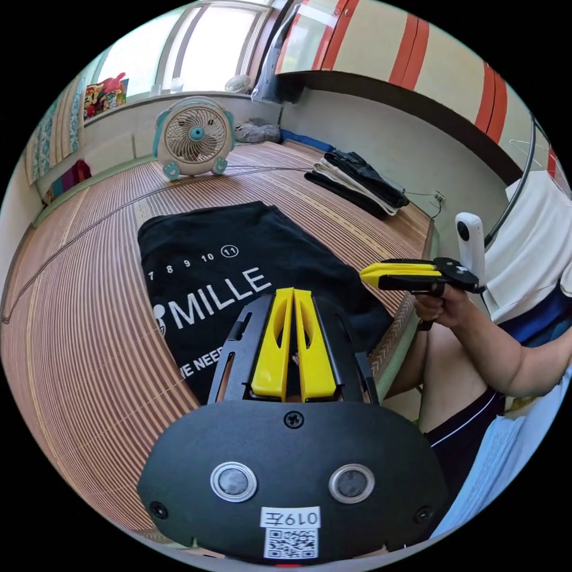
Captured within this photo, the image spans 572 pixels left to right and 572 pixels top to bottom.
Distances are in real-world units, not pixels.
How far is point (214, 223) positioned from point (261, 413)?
15.11 inches

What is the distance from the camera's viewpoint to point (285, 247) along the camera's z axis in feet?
1.159

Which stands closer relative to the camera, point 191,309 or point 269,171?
point 191,309

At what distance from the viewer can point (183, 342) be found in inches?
7.92

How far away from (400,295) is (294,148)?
1.774 metres

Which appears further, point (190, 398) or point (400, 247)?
point (400, 247)

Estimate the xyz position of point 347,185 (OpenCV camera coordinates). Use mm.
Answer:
(264, -485, 658)

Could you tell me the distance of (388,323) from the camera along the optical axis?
11.73 inches

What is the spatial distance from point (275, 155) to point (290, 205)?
36.09 inches

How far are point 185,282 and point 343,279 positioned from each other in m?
0.292

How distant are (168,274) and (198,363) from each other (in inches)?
6.23

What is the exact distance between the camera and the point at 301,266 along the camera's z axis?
1.088 feet

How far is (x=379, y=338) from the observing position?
0.916ft

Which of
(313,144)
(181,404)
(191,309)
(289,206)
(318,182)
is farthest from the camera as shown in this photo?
(313,144)

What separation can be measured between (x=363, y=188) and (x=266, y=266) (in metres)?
0.619

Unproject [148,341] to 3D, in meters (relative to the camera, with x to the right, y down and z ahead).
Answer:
(-0.220, 0.079, 0.198)

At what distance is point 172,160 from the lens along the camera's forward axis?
458 mm

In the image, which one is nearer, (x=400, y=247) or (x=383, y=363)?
(x=383, y=363)

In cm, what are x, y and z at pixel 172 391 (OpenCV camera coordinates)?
(-16.2, 13.9, 17.1)

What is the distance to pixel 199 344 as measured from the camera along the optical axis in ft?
0.685

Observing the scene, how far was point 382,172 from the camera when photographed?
1.250 metres

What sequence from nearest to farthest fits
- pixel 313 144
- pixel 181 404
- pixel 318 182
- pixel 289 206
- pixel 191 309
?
1. pixel 181 404
2. pixel 191 309
3. pixel 289 206
4. pixel 318 182
5. pixel 313 144

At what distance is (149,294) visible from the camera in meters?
0.221
